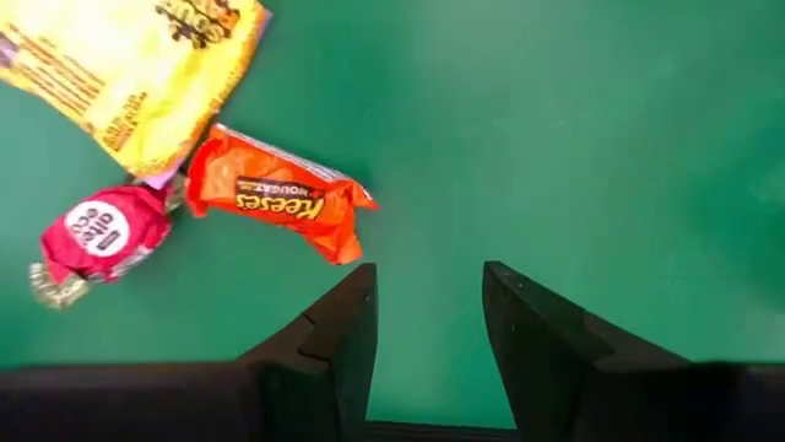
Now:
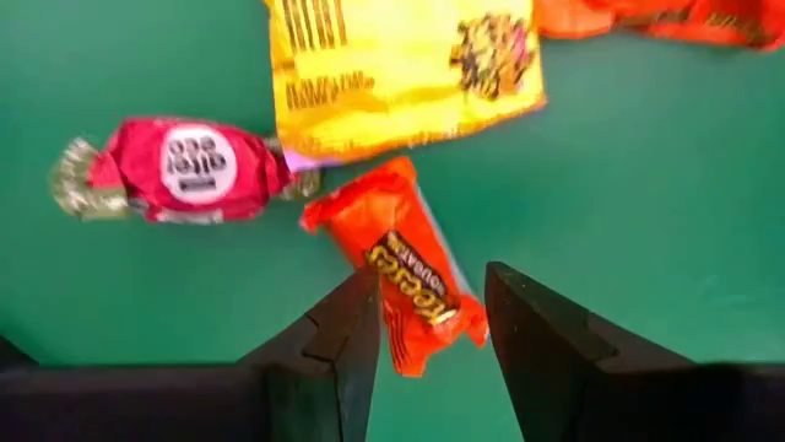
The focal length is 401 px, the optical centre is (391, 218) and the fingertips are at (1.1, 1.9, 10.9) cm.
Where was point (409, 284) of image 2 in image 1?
[276, 203]
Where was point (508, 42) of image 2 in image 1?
out of view
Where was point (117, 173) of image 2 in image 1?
[63, 268]
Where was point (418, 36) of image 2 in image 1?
[141, 39]
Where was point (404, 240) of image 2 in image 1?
[250, 178]
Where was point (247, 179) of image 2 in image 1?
[134, 215]
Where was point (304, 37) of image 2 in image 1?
[78, 102]
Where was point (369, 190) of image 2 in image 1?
[205, 164]
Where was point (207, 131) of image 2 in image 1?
[84, 205]
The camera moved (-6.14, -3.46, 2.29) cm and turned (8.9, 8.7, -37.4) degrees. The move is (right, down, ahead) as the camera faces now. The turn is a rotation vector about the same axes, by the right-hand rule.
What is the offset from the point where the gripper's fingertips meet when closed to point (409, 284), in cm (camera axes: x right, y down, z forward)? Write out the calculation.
In image 1: (276, 203)
Lens distortion: small
Without the rotation = (276, 203) rotated by (-8.9, -8.7, 37.4) degrees = (227, 172)
Shift in x = 227 - 409 = -182 px
Pixels from centre = 227 - 391 = -164 px
Depth = (focal length * move right - pixels from centre * move ahead) / shift = (401 * (-6.14) - (-164) * 2.29) / (-182) = (-2462.14 - (-375.56)) / (-182) = -2086.58 / (-182) = 11.5 cm
Right of the camera = (x - centre x) * depth / focal length = (409 - 391) * 11.5 / 401 = 0.5 cm
Down from the camera = (y - centre y) * depth / focal length = (284 - 218) * 11.5 / 401 = 1.9 cm
From the fingertips = (right, down, depth) - fingertips = (0.5, 1.9, 11.5) - (1.1, 1.9, 10.9) = (-0.6, 0.0, 0.6) cm
Would closing now pinch that exact spot? yes
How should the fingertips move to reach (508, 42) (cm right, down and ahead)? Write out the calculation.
In image 1: out of view, so can't triangulate
Depth by eye ≈ 10.9 cm
Right of the camera = (x - centre x) * depth / focal length = (508 - 391) * 10.9 / 401 = 3.2 cm
Down from the camera = (y - centre y) * depth / focal length = (42 - 218) * 10.9 / 401 = -4.8 cm
From the fingertips = (right, down, depth) - fingertips = (3.2, -4.8, 10.9) - (1.1, 1.9, 10.9) = (2.1, -6.7, 0.0) cm
Would closing now pinch that exact spot? no
